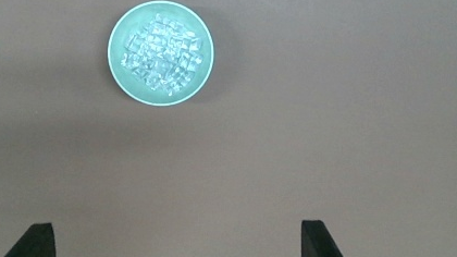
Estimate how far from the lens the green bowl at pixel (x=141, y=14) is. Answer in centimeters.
55.3 cm
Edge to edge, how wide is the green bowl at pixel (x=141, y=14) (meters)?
0.137 m
